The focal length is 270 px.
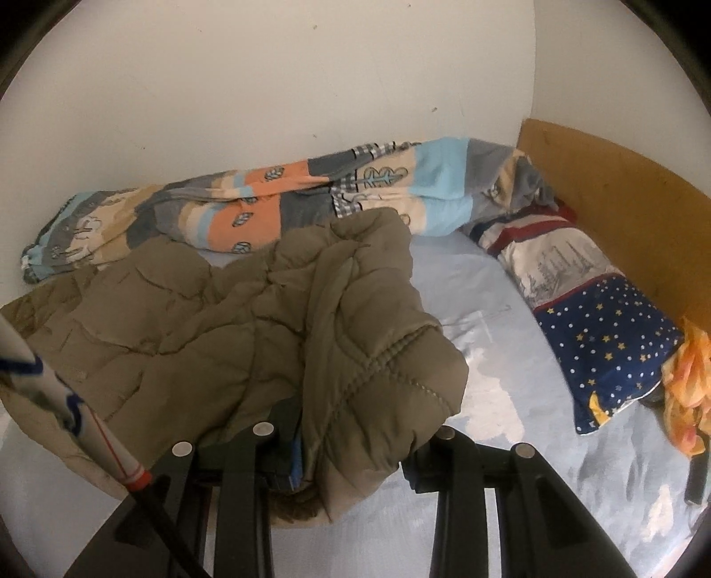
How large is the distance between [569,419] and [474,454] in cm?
34.8

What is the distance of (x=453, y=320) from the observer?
40.6 cm

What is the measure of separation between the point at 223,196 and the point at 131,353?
0.510 m

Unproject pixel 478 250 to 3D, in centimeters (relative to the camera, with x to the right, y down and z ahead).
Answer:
(31.0, -13.4, 60.4)

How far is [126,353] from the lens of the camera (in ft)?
0.488

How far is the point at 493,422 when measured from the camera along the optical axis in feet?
0.883

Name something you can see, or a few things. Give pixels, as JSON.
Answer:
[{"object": "star-print pillow", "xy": [599, 337]}, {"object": "wooden headboard", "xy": [622, 200]}, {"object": "orange cloth", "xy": [685, 391]}]

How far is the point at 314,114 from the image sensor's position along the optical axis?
779 mm

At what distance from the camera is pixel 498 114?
773mm

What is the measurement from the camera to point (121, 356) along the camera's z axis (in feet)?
0.473

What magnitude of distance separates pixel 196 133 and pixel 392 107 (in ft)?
2.390

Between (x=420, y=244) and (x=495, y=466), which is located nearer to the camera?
(x=495, y=466)

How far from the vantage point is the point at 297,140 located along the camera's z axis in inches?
32.89

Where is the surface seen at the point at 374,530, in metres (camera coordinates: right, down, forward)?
(0.021, 0.204, 0.185)

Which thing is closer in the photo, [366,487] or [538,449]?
[366,487]

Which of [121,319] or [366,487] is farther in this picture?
[121,319]

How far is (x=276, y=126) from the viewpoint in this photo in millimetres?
792

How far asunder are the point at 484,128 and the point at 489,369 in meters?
0.984
